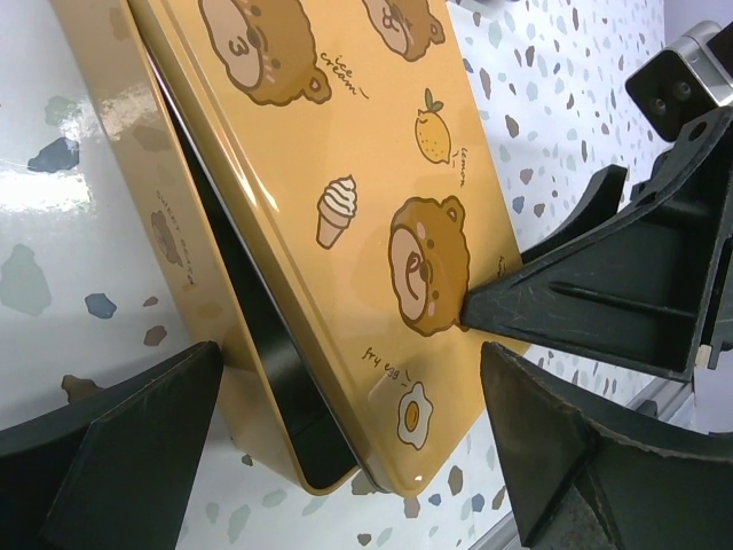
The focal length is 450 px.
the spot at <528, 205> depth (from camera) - 34.1 centimetres
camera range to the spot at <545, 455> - 9.5 centimetres
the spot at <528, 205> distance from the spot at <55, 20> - 29.9 centimetres
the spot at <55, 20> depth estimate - 14.0 centimetres
